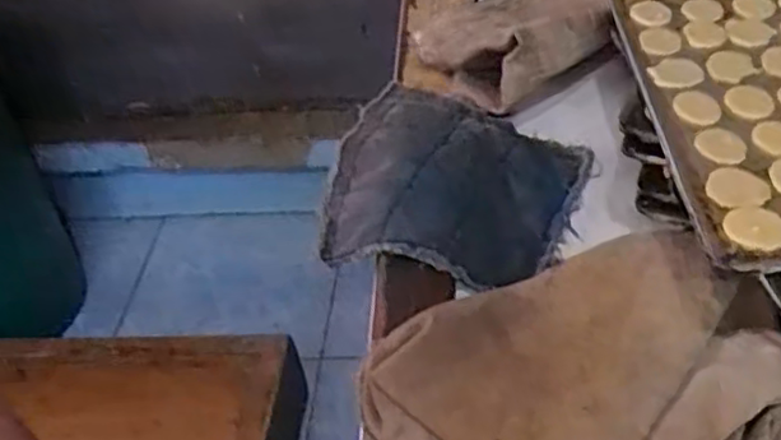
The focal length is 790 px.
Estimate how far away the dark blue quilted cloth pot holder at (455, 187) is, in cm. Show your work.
Edge pixels: (335, 166), (569, 225)
Real span ≈ 17.7 cm
Span in the image = √((569 − 335)² + (225 − 166)²) = 241 px
Depth = focal length × real span ÷ span in the image = 790 × 17.7 ÷ 241 = 58.0 cm
